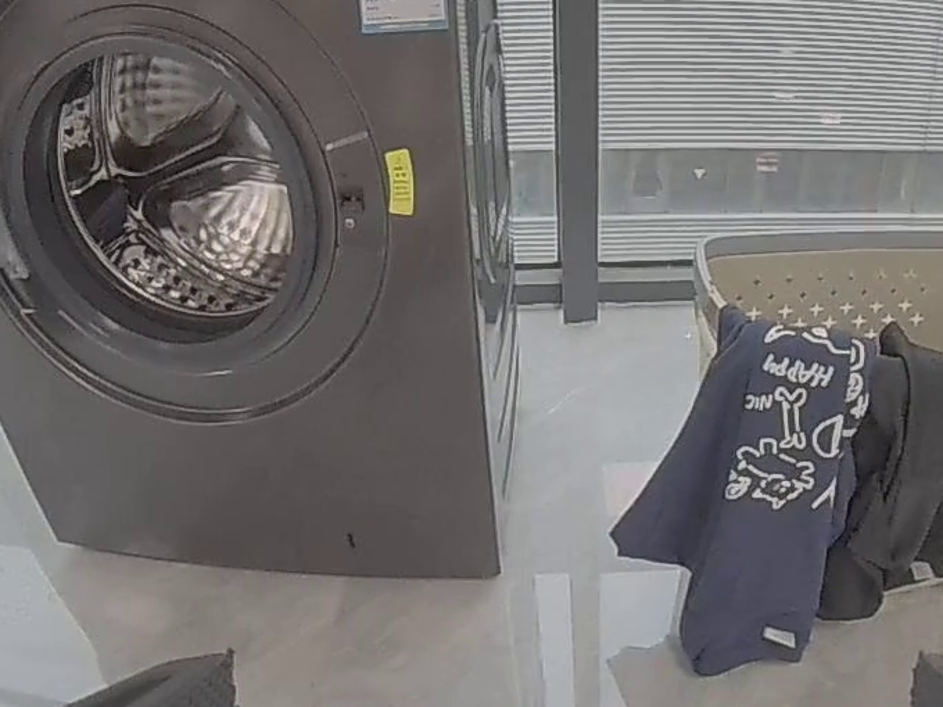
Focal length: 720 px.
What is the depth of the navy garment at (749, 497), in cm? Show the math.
Real span ≈ 17.3 cm
Endpoints: (657, 469), (841, 525)
Apparent span = sqrt((841 - 657)^2 + (525 - 469)^2) = 192 px
Distance from the camera = focal length * real span / apparent span = 720 * 17.3 / 192 = 64.9 cm
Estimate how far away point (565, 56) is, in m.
1.137
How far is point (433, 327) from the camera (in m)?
0.637
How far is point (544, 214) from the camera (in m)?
1.408
